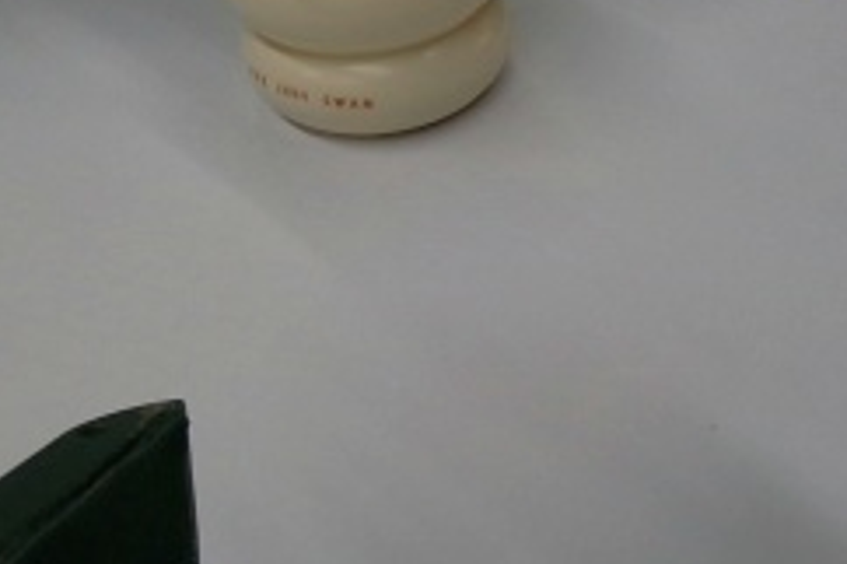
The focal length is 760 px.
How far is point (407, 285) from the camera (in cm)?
23.9
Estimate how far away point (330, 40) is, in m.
0.247
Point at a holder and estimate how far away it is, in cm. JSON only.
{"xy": [365, 36], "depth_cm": 24.6}
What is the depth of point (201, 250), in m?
0.253
